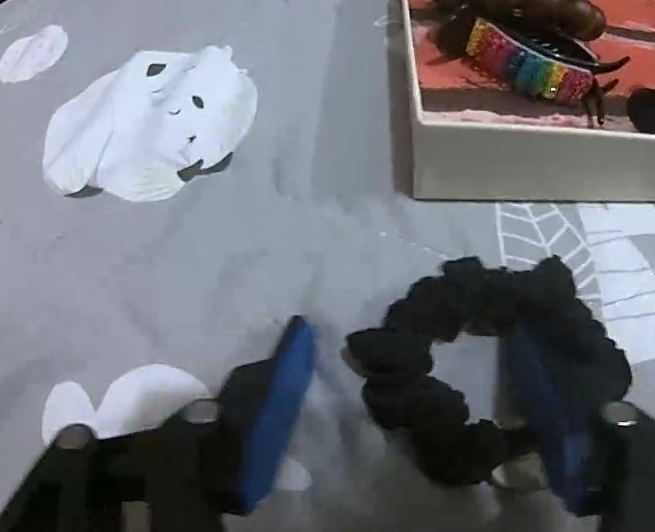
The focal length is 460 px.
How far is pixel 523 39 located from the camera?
0.164 metres

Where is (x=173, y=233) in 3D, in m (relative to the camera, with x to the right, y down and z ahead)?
(-0.053, -0.010, 0.151)

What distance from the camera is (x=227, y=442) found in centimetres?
7.8

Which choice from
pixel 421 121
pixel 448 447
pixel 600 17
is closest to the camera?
pixel 448 447

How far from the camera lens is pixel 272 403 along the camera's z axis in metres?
0.091

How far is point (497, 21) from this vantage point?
171 millimetres

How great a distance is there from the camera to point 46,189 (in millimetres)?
167

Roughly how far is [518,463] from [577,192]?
96 mm

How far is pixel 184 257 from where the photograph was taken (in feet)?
0.479

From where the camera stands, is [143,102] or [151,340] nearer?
[151,340]

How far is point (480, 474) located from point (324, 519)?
4.0 cm

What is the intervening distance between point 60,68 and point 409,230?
22.0 centimetres

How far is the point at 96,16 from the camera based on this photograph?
24.8cm

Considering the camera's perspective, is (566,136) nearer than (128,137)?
Yes

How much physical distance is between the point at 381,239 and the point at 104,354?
0.096 meters

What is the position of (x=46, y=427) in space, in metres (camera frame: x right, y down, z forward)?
(-0.088, 0.052, 0.116)

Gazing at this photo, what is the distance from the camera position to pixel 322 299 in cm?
13.5

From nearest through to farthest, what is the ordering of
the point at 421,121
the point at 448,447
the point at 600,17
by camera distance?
the point at 448,447
the point at 421,121
the point at 600,17

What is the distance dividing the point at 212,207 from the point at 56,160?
88 millimetres

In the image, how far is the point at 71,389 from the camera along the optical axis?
12.3 centimetres

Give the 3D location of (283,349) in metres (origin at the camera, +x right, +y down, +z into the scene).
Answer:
(-0.011, 0.020, 0.107)

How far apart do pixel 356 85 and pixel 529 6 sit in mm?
85

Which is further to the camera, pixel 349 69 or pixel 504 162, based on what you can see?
pixel 349 69
